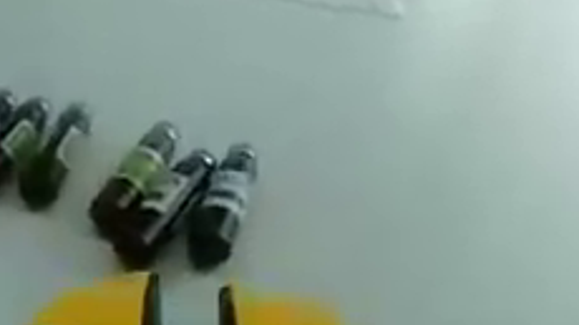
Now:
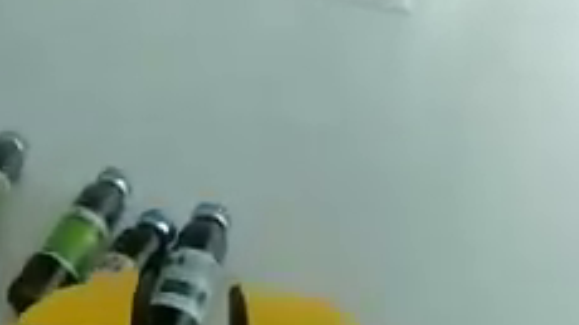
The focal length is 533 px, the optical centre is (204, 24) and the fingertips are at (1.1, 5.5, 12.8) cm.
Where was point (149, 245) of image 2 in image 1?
[198, 172]
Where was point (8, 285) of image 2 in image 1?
[88, 207]
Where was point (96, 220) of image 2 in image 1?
[156, 156]
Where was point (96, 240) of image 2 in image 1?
[156, 169]
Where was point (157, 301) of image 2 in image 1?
[207, 203]
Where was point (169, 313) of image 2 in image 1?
[219, 211]
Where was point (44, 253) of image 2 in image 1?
[118, 177]
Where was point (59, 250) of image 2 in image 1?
[131, 174]
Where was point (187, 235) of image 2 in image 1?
[228, 163]
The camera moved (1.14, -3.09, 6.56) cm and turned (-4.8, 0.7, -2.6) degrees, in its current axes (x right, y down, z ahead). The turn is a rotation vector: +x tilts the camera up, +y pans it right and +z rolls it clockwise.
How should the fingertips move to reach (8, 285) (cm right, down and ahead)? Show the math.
In image 1: (88, 207)
Lens distortion: too large to triangulate
Estimated depth ~ 15.1 cm
Right of the camera ~ -6.4 cm
Down from the camera ~ 8.5 cm
Offset = (right, down, depth) - fingertips = (-6.4, 8.5, 15.1) - (1.1, 5.5, 12.8) = (-7.5, 3.0, 2.3) cm
Between the fingers? no
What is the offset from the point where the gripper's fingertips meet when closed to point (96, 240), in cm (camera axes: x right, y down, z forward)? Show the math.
In image 1: (156, 169)
Lens distortion: too large to triangulate
Estimated depth ~ 17.1 cm
Right of the camera ~ -3.7 cm
Down from the camera ~ 7.5 cm
Offset = (right, down, depth) - fingertips = (-3.7, 7.5, 17.1) - (1.1, 5.5, 12.8) = (-4.8, 2.0, 4.3) cm
Between the fingers? no
